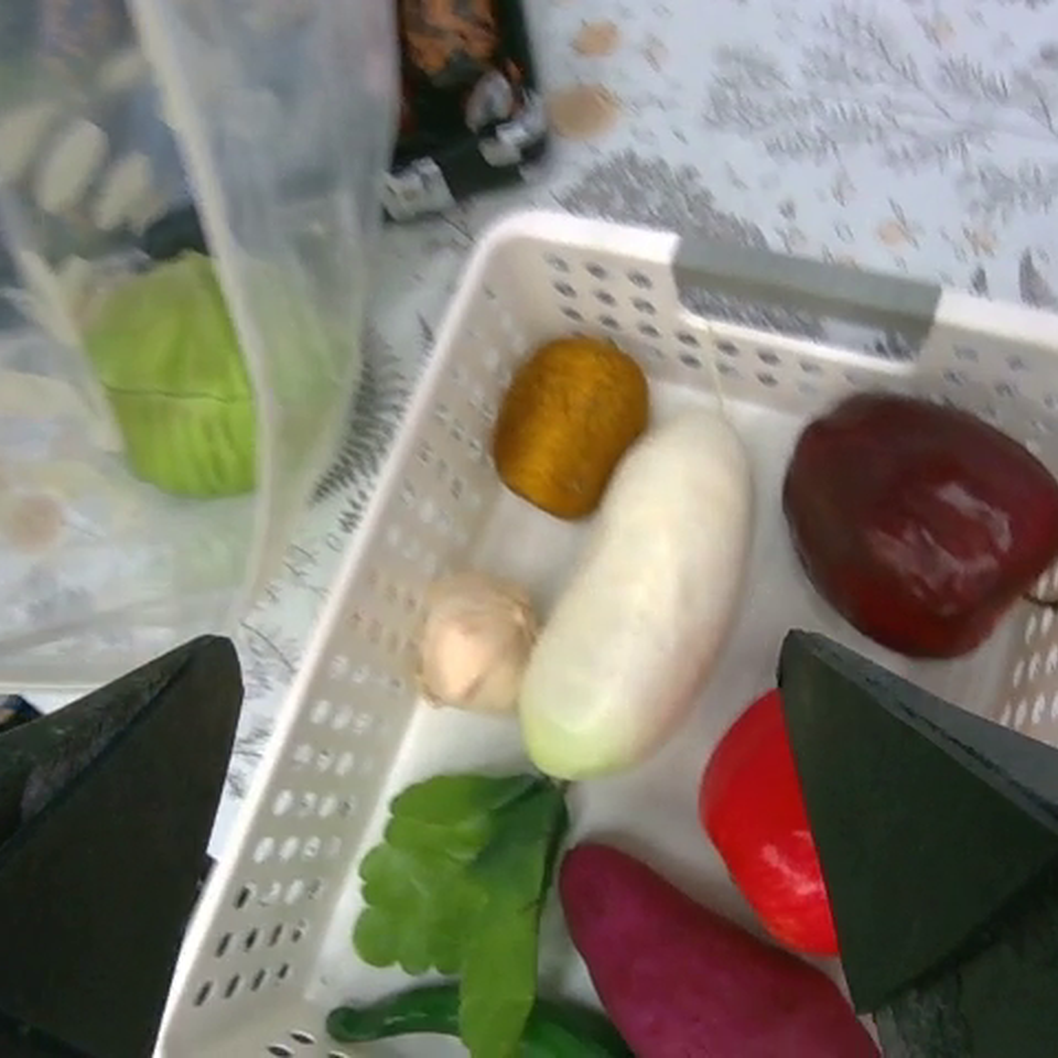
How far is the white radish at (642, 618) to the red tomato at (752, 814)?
roughly 6.5 centimetres
